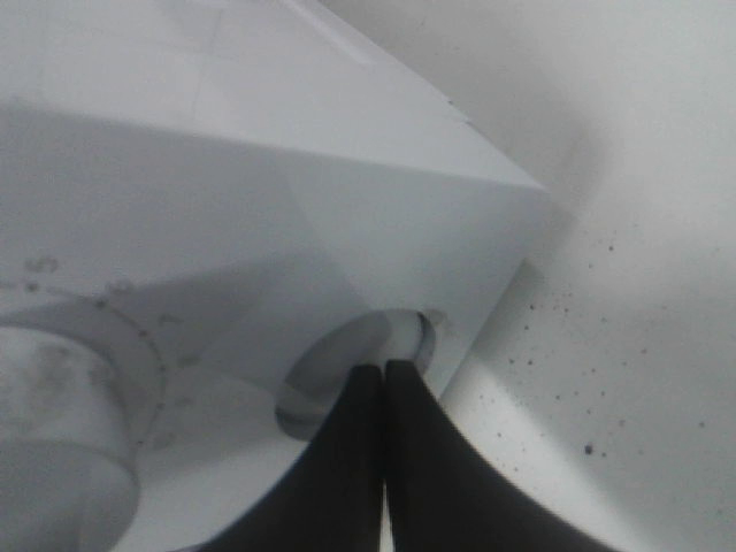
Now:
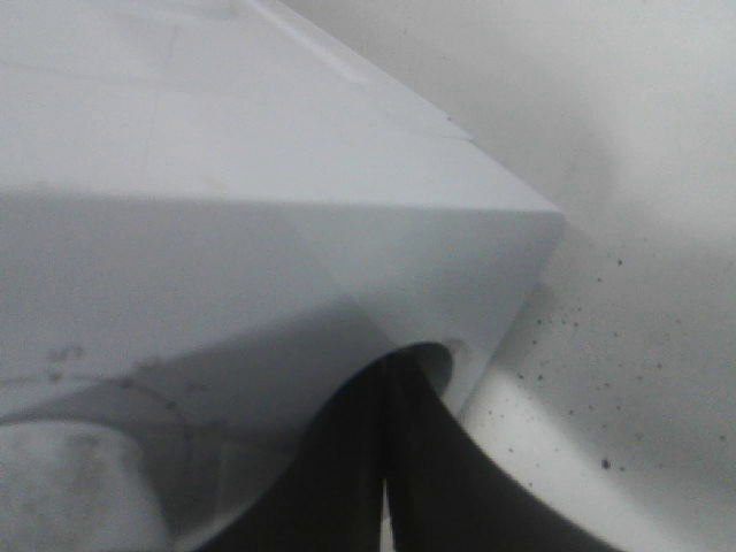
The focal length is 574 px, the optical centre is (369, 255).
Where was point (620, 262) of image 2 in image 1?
[611, 248]
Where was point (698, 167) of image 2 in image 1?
[690, 153]
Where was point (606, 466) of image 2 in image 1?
[589, 451]
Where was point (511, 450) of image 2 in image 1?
[499, 434]
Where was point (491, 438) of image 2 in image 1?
[482, 423]
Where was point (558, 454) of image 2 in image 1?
[544, 440]
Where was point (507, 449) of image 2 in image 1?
[496, 433]
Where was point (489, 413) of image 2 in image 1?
[480, 397]
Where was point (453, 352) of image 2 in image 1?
[435, 324]
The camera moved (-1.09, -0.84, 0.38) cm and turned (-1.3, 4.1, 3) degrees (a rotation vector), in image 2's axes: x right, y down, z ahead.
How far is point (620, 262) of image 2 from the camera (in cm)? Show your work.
In image 1: (611, 248)
Lens distortion: small
Without the rotation = (611, 248) rotated by (1.3, -4.1, -3) degrees = (563, 224)
Shift in x = 563 - 620 = -57 px
Pixels from centre = 563 - 369 = 194 px
Depth = (focal length · move right - pixels from centre · move ahead) / shift = (574 · (-1.09) - 194 · 0.38) / (-57) = (-625.66 - 73.72) / (-57) = -699.38 / (-57) = 12.3 cm
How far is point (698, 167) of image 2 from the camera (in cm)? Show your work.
In image 1: (690, 153)
Lens distortion: small
Without the rotation = (690, 153) rotated by (1.3, -4.1, -3) degrees = (634, 128)
Shift in x = 634 - 698 = -64 px
Pixels from centre = 634 - 369 = 265 px
Depth = (focal length · move right - pixels from centre · move ahead) / shift = (574 · (-1.09) - 265 · 0.38) / (-64) = (-625.66 - 100.7) / (-64) = -726.36 / (-64) = 11.3 cm
